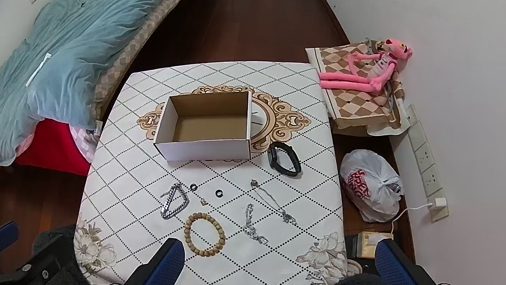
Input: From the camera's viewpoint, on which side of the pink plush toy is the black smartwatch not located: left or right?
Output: Right
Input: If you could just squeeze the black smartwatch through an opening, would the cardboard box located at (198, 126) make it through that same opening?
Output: No
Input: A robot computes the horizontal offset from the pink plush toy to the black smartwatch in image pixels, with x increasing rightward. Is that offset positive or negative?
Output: Negative
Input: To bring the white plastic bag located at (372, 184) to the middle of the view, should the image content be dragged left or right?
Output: Left
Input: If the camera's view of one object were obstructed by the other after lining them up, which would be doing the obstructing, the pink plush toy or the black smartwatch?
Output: The black smartwatch
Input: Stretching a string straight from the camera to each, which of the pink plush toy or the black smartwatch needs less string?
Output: The black smartwatch
